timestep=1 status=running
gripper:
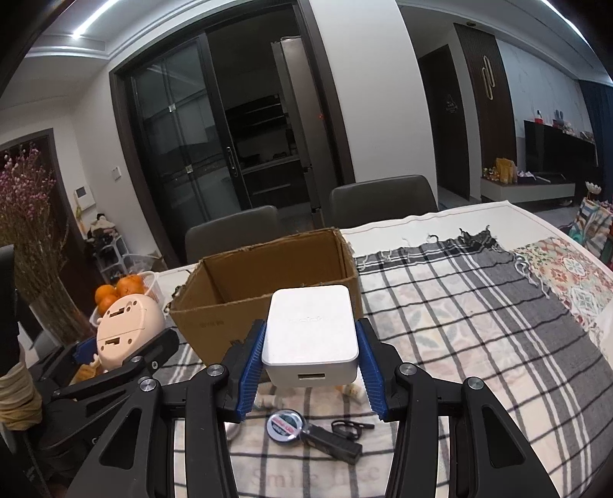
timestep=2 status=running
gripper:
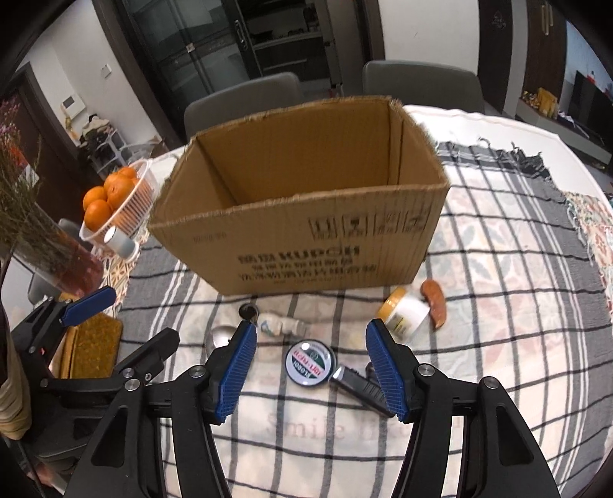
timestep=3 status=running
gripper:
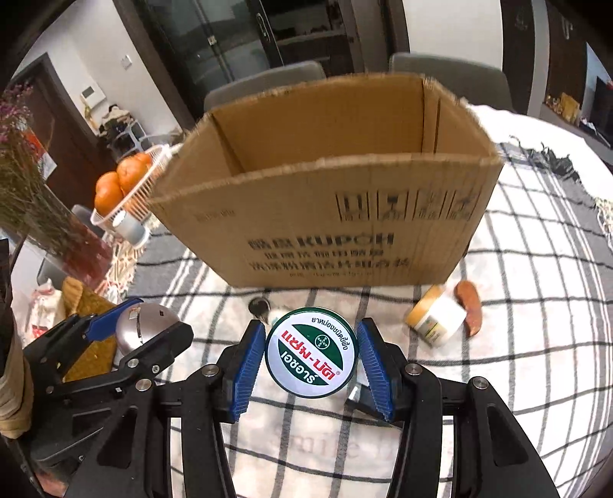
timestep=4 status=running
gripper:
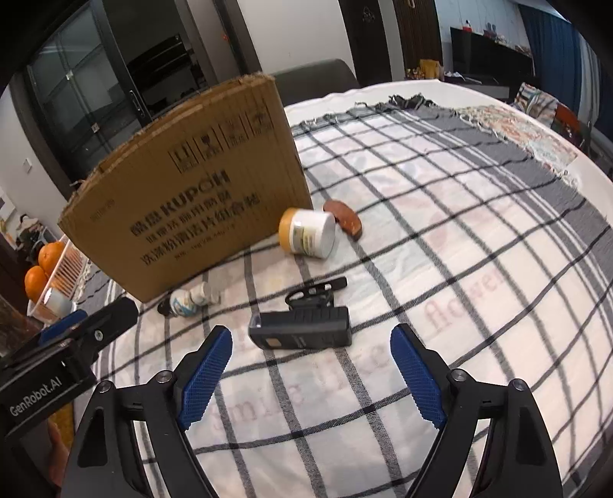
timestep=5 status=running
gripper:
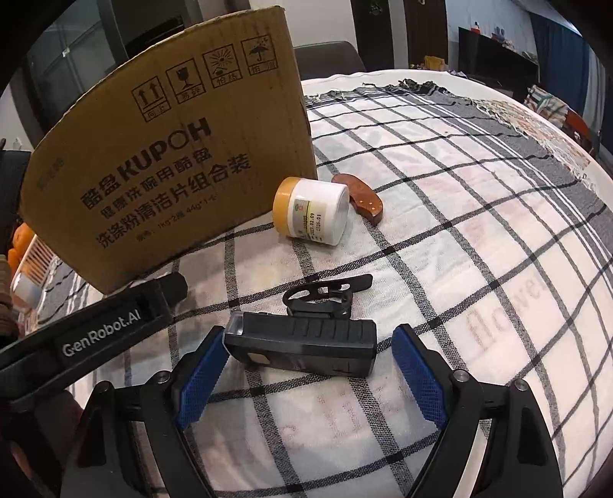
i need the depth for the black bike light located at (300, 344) roughly 9.5 cm
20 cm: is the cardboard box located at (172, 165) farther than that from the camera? no
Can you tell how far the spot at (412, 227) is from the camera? roughly 15.5 cm
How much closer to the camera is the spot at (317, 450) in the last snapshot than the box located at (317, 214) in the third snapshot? 4.7 cm
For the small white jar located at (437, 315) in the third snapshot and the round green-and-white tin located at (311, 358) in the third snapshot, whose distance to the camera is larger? the small white jar
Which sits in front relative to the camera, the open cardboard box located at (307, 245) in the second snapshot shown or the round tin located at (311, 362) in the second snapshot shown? the open cardboard box
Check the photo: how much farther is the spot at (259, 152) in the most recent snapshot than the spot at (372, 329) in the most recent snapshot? roughly 4.6 cm
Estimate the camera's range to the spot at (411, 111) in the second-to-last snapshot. roughly 38.5 cm
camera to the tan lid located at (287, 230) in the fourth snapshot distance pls roughly 19.5 cm
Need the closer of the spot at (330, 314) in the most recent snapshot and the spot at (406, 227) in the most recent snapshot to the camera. the spot at (330, 314) in the most recent snapshot
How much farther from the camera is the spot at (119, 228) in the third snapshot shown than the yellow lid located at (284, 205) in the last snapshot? 18.4 cm
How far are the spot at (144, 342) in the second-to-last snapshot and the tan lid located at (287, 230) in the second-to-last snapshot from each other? roughly 19.8 cm
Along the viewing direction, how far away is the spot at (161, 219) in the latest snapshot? roughly 14.4 cm
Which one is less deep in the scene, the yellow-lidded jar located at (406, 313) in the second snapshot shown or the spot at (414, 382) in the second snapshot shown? the spot at (414, 382) in the second snapshot shown
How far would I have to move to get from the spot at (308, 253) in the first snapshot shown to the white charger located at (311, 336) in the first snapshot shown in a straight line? roughly 26.7 cm
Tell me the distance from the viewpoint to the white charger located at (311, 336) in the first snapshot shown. roughly 10.7 cm
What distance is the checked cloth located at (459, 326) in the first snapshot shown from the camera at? roughly 30.9 cm
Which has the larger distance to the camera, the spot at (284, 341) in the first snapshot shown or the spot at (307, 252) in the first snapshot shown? the spot at (307, 252) in the first snapshot shown
